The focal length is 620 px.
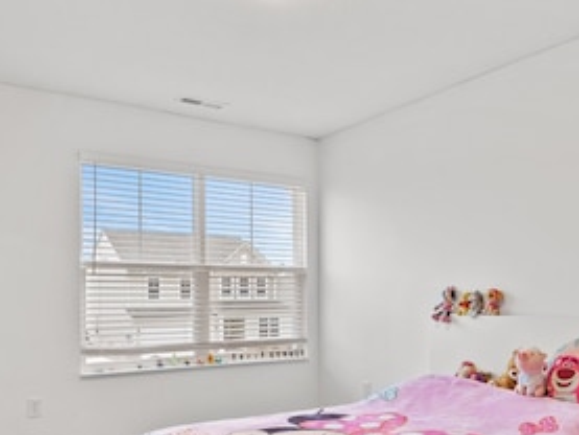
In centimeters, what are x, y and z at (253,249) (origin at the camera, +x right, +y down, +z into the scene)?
(-29, 28, 512)

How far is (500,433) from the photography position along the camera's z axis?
2.76 metres

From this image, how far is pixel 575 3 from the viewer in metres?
2.99

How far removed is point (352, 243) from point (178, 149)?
1541mm

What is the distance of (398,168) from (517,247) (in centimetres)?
123

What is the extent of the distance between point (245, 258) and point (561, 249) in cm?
253

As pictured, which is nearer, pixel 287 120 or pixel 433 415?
pixel 433 415

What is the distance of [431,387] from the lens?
11.3ft

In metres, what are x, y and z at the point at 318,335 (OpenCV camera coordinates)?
(0.26, 1.05, 5.31)

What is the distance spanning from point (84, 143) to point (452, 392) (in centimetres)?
298

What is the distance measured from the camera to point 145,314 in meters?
4.56

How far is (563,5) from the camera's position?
302cm

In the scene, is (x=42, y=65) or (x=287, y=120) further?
(x=287, y=120)

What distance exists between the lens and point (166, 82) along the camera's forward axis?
4.14 m

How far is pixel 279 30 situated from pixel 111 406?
277 centimetres

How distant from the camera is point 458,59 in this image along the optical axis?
12.2 ft

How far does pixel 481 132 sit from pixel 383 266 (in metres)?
1.27

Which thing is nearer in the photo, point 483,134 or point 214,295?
point 483,134

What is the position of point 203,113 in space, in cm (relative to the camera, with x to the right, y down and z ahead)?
(-64, -75, 481)

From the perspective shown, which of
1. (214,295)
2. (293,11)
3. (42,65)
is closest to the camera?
(293,11)

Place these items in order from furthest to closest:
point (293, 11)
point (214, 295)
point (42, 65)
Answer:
point (214, 295), point (42, 65), point (293, 11)

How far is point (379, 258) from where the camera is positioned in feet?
15.5

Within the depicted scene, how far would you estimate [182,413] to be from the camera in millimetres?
4563
